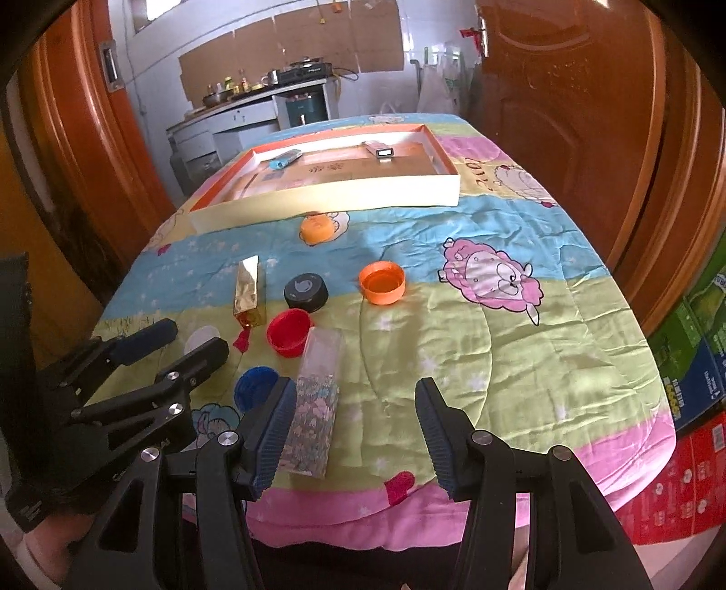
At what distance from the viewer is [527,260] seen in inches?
7.69

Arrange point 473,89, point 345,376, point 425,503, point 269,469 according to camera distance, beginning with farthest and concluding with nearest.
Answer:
1. point 473,89
2. point 345,376
3. point 425,503
4. point 269,469

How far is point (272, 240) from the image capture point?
10.00 inches

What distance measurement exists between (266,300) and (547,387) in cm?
19.9

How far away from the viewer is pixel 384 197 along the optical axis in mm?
253

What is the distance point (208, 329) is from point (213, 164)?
83.55 inches

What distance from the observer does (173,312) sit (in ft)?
0.690

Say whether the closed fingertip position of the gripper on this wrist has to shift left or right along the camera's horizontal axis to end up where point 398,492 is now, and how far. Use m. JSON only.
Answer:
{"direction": "right", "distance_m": 0.018}

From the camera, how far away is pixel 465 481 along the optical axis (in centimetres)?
6.2

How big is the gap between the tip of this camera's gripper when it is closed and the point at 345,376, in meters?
0.026

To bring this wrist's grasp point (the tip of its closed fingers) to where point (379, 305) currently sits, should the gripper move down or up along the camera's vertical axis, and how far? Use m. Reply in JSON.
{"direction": "up", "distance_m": 0.040}

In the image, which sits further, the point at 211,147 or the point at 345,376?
the point at 211,147

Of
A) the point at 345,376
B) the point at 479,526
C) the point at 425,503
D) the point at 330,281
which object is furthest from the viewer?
the point at 330,281

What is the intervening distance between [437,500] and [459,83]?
172.6 cm

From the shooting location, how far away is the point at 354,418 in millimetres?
138

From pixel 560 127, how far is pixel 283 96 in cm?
162.2

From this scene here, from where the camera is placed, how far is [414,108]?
1644 millimetres

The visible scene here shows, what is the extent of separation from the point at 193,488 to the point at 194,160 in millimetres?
2296

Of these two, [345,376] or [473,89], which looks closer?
[345,376]

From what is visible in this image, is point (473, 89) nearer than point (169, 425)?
No

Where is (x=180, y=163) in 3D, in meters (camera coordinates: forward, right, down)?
(1.654, -1.396, -1.161)

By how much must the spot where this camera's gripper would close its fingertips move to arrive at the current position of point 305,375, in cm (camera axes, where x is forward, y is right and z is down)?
(1.4, -2.9, -0.3)

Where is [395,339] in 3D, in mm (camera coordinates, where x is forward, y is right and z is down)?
(166, 22, 17)

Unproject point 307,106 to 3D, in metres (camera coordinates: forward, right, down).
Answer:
(1.434, -0.327, -1.319)

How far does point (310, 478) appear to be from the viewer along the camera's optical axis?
4.71 inches

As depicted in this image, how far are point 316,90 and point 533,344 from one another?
1867 mm

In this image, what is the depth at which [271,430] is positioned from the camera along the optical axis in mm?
83
